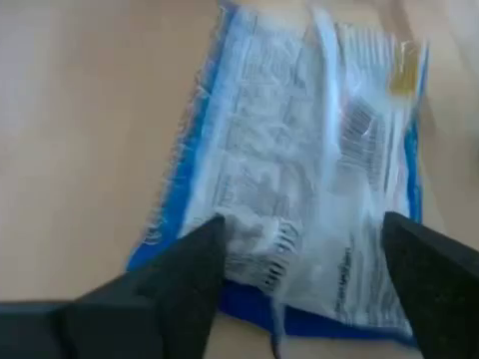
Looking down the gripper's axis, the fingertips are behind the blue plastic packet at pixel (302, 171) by 3.0 cm.
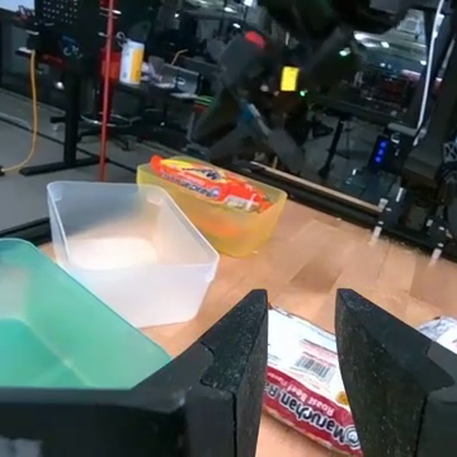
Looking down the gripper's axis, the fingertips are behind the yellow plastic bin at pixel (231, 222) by 38.7 cm.
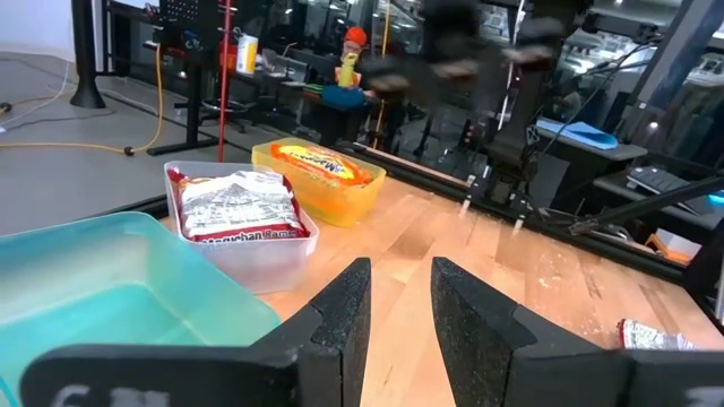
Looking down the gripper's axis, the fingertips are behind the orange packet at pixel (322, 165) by 41.7 cm.
